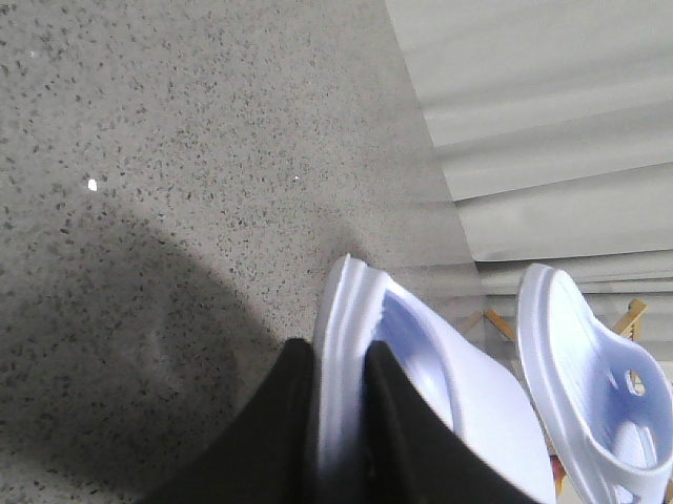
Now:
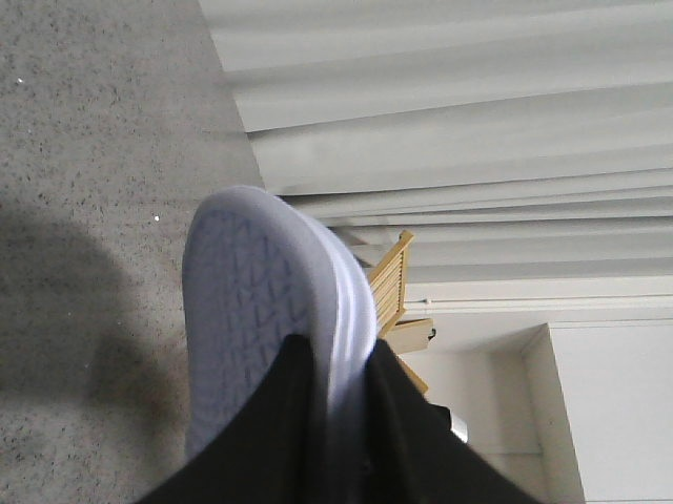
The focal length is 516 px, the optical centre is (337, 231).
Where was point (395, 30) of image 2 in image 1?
[617, 87]
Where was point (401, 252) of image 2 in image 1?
[631, 324]
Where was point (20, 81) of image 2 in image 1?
[296, 178]
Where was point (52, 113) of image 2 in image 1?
[315, 202]
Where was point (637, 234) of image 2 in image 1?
out of view
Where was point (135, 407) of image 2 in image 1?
hidden
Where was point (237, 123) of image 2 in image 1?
[446, 194]
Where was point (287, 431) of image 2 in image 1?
on the gripper
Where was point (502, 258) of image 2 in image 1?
out of view
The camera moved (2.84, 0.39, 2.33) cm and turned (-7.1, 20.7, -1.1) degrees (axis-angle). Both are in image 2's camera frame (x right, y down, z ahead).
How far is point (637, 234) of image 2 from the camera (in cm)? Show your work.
In image 1: out of view, so can't triangulate
Estimated depth ≈ 120.0 cm
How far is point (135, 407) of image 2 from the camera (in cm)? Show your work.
In image 1: hidden, so can't triangulate
Estimated depth ≈ 41.9 cm
